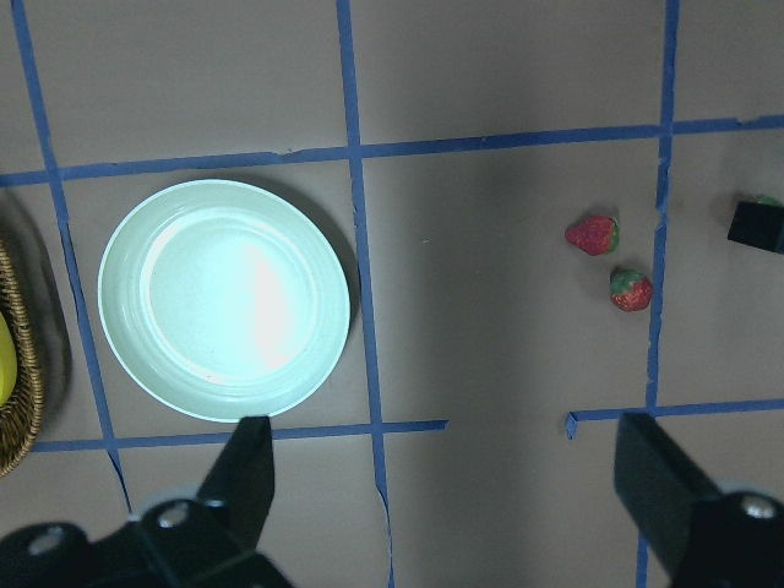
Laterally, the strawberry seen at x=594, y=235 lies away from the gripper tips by 0.13 meters to the right.
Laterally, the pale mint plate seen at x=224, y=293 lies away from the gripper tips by 0.16 meters to the left.
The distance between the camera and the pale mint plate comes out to 0.46 meters.
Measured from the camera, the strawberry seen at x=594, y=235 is 0.43 meters away.
